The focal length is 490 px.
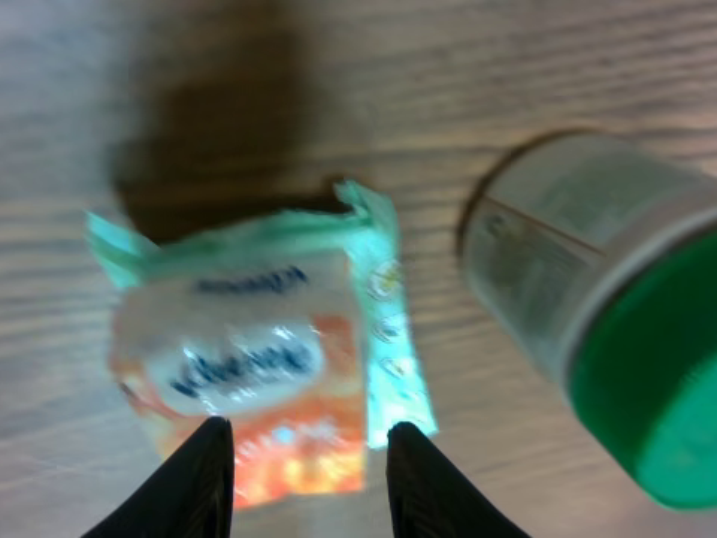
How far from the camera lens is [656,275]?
0.11 metres

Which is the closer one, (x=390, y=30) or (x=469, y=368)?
(x=390, y=30)

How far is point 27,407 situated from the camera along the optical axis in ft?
0.51

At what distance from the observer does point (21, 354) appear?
146 millimetres

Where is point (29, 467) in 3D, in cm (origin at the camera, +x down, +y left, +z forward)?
(7.4, 12.4, 17.0)

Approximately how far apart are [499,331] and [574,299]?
7.8cm

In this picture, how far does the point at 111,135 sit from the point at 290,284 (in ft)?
0.20

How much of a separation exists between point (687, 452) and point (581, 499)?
0.21m

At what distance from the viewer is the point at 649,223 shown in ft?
0.39

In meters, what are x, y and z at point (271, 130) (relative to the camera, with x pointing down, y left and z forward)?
(-0.038, 0.024, 0.132)

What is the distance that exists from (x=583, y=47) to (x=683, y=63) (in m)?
0.04

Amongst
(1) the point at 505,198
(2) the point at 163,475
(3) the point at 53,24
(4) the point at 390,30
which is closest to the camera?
(2) the point at 163,475

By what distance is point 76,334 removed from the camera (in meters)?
0.15

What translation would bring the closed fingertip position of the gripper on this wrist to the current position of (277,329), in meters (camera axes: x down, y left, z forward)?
(-0.020, 0.011, 0.019)

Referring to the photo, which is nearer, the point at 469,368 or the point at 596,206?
the point at 596,206

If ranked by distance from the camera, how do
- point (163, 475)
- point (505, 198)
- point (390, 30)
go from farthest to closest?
point (505, 198) > point (390, 30) > point (163, 475)

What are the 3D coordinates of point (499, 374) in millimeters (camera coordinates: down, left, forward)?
(45, -60, 213)

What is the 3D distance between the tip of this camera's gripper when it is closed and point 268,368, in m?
0.03

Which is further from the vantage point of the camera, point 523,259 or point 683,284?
point 523,259

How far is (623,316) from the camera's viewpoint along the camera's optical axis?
113mm

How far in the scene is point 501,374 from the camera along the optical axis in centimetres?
21.4

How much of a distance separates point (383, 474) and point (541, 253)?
0.14 m

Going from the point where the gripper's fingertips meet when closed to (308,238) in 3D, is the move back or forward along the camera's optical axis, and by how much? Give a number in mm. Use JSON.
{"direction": "forward", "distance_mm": 30}

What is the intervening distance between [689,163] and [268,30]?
15.3 cm

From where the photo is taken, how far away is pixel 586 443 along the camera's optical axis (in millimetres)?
260

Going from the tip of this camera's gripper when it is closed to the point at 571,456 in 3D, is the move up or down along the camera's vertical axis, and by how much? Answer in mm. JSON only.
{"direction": "down", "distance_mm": 64}

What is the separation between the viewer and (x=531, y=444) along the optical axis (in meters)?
0.25
